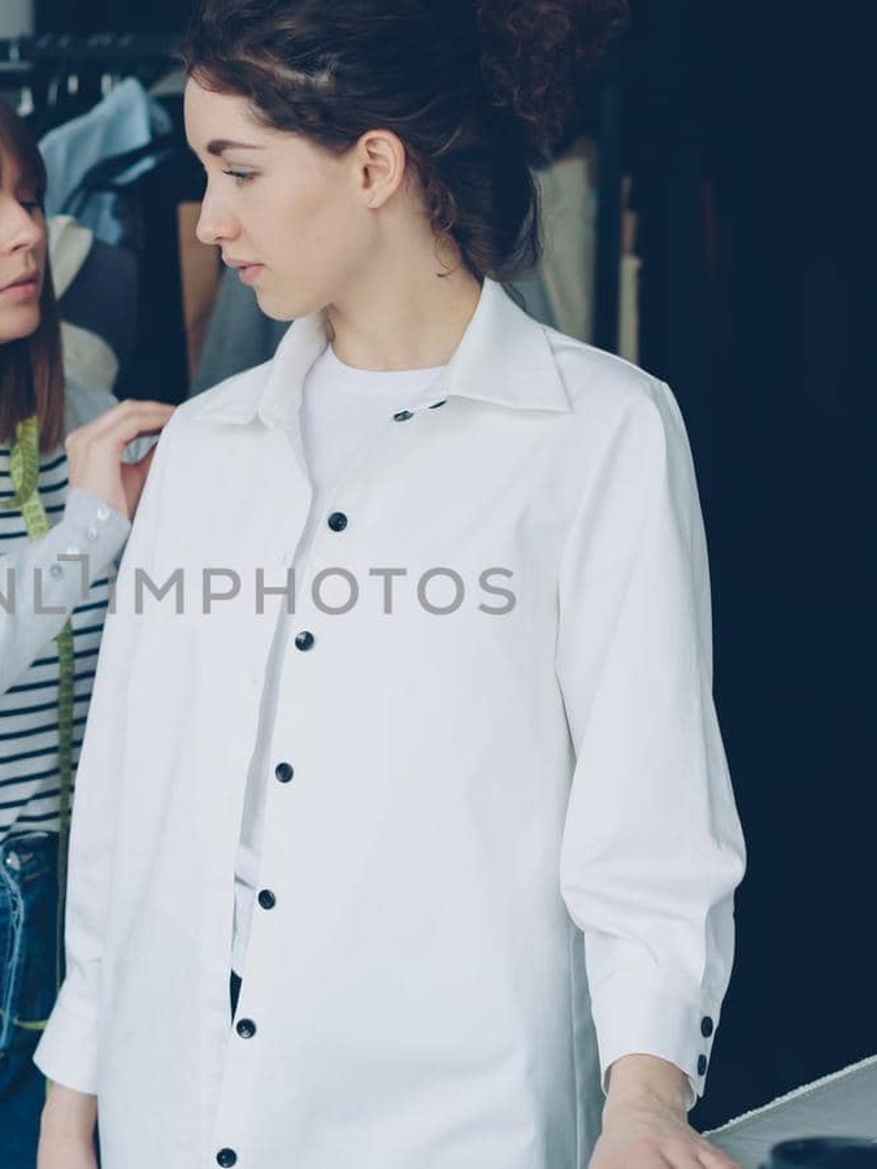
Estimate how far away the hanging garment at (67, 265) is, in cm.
235.7
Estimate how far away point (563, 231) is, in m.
2.35
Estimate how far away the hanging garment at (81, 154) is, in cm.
244.1
